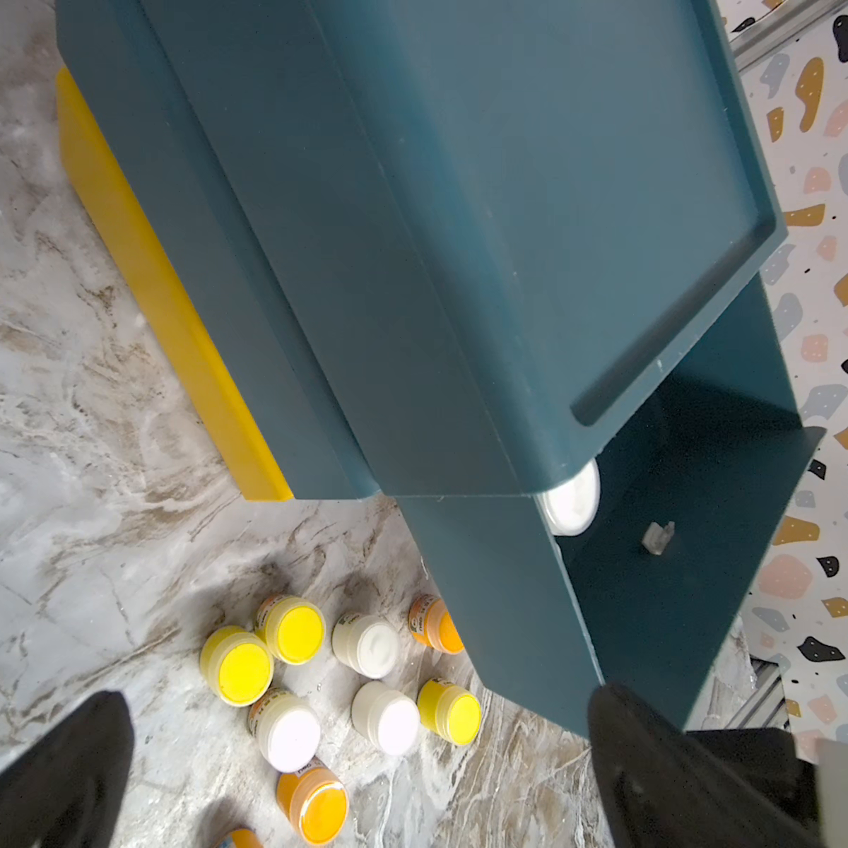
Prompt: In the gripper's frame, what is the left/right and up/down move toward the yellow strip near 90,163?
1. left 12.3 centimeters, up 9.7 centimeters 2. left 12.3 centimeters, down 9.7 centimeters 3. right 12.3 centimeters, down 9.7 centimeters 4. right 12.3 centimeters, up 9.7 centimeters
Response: 1

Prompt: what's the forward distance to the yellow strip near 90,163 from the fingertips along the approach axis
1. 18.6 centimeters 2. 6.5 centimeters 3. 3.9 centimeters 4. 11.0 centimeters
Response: 1

